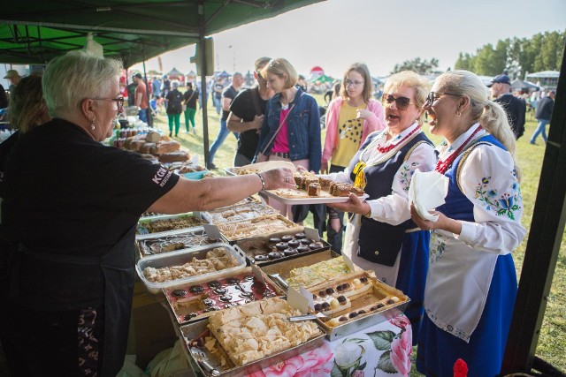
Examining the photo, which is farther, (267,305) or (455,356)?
(455,356)

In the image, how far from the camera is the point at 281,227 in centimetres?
288

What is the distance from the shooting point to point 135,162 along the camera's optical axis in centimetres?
137

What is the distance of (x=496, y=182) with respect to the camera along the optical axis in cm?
177

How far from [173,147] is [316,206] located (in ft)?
7.32

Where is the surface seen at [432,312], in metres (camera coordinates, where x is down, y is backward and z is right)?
(0.75, -2.15, 0.90)

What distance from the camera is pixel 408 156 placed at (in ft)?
7.47

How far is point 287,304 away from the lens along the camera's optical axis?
1728mm

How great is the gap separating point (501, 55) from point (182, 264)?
8871cm

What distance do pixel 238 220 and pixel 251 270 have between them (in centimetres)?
95

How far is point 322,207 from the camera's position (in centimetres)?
438

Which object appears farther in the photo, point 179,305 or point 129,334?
point 129,334

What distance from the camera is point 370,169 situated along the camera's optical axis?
2.53 metres

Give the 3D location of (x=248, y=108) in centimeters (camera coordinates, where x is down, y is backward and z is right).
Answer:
(-102, -452, -43)

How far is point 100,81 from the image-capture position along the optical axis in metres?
1.52

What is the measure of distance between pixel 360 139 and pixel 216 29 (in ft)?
7.97

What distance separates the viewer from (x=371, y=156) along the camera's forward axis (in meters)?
2.65

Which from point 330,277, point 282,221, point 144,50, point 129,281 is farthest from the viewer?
point 144,50

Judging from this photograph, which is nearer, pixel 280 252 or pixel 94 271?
pixel 94 271

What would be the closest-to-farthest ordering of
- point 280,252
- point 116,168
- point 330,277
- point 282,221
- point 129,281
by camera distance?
point 116,168 < point 129,281 < point 330,277 < point 280,252 < point 282,221

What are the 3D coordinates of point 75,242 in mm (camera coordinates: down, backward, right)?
(218, -1438, -838)

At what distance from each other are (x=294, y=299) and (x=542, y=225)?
104 centimetres

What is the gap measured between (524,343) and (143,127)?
7.69 metres
